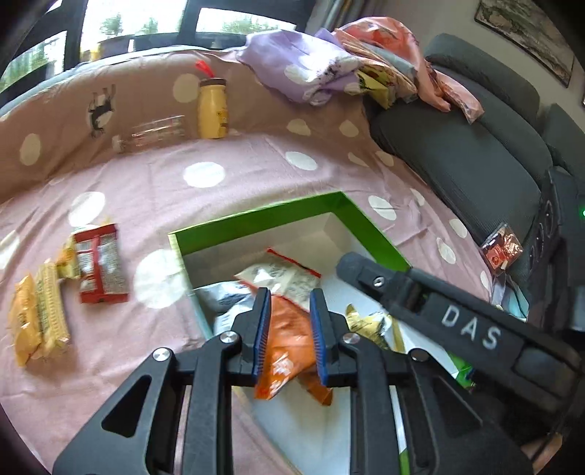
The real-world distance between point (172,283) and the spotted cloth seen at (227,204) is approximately 137 mm.
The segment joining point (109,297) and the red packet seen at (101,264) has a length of 36 mm.
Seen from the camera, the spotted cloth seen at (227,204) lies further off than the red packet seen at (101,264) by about 134 mm.
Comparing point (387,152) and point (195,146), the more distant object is point (387,152).
